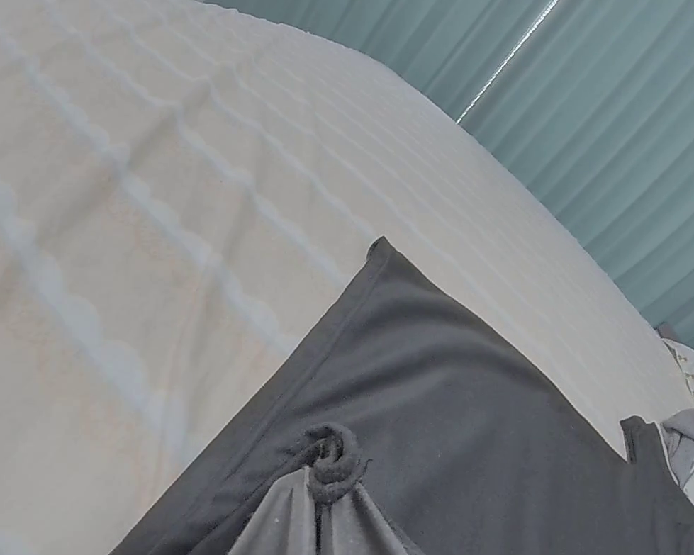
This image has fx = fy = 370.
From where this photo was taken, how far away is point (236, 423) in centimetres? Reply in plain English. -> I'd say 14.2 centimeters.
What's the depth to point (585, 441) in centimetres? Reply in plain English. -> 28.5 centimeters from the camera.
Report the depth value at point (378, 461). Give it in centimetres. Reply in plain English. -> Looks like 15.5 centimeters.
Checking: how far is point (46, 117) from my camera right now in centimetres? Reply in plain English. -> I'd say 18.2 centimeters.
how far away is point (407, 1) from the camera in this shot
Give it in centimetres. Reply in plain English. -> Estimated at 141.4 centimeters.
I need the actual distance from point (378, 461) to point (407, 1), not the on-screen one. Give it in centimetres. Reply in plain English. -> About 183.7 centimeters.
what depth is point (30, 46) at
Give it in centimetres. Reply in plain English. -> Its depth is about 21.3 centimeters.
